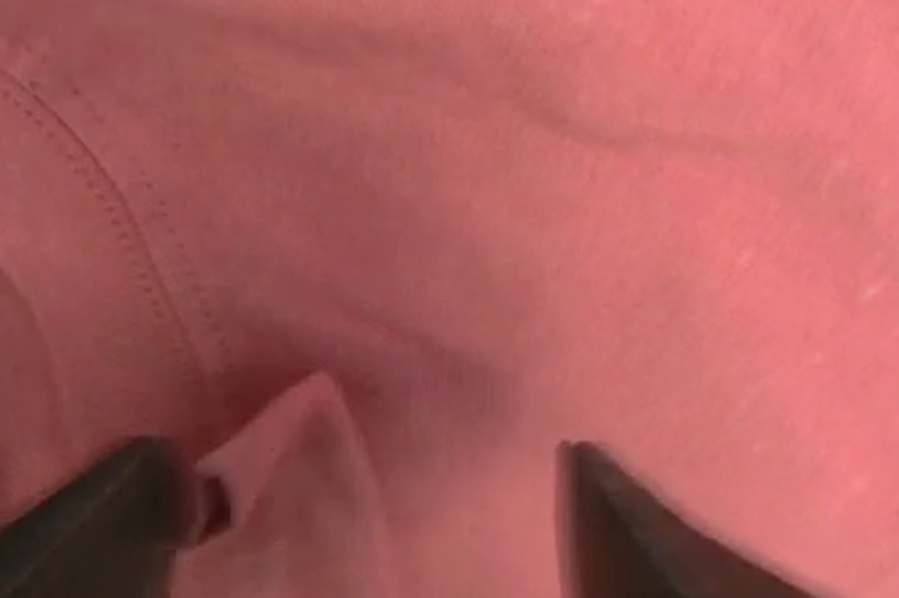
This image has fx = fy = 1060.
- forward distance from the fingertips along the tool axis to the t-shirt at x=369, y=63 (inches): 1.8
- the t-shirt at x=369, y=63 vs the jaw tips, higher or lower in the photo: higher
